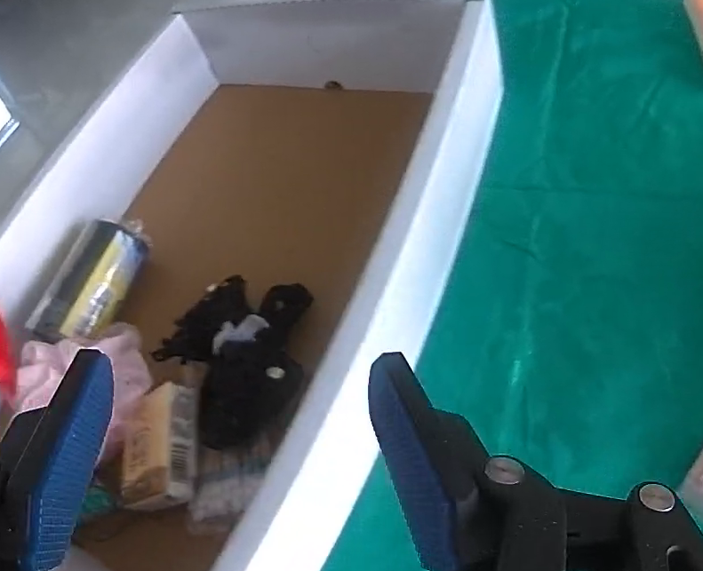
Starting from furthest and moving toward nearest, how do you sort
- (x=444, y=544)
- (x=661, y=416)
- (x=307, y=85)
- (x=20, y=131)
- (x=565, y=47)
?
(x=20, y=131), (x=307, y=85), (x=565, y=47), (x=661, y=416), (x=444, y=544)

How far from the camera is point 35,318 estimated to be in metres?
0.357

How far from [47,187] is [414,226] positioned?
296 mm

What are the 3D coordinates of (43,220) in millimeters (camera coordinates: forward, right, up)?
(386, -243, 48)

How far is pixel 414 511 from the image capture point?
3.71 inches

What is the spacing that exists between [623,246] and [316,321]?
0.212 m

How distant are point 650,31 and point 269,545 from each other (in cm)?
50.4

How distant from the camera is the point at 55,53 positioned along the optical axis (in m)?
2.016

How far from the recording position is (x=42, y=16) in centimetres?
234.0

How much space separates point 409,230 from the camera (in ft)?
0.879

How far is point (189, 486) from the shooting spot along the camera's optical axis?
0.294m

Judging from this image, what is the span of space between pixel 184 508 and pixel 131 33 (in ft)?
6.816

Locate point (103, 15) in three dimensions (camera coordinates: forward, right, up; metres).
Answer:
(2.063, -1.079, 1.212)

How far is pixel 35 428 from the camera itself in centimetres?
8.7

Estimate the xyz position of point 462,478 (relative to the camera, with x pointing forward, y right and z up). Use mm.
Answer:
(86, 19, -32)

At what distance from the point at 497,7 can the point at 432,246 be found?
0.324 m

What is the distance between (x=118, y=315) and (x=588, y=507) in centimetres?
39.2

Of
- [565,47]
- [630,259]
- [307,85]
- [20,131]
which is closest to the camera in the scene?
[630,259]

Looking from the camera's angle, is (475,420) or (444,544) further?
(475,420)

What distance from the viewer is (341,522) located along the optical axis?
28.8 centimetres

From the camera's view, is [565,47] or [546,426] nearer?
[546,426]

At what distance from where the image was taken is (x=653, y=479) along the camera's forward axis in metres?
0.258

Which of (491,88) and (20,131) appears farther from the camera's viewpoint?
(20,131)
